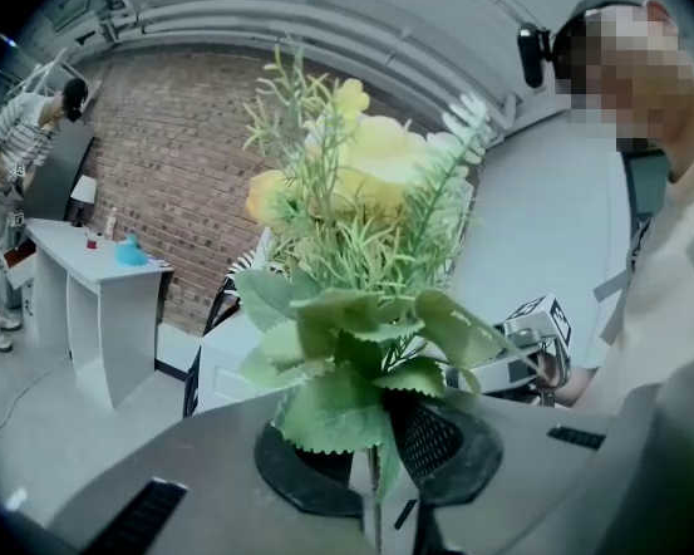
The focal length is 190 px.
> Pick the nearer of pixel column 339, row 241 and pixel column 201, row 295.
pixel column 339, row 241
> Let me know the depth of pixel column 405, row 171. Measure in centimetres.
approx. 8.7 centimeters
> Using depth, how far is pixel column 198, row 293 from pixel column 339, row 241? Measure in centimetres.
approx. 132.2 centimeters
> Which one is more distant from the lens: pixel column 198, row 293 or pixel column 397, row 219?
pixel column 198, row 293
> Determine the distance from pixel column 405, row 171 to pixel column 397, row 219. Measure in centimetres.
approx. 2.5 centimeters
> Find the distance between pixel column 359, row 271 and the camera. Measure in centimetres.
approx. 9.4 centimeters
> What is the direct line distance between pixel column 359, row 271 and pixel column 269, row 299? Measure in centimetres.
approx. 5.1 centimeters
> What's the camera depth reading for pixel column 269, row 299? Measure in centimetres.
approx. 9.9 centimeters
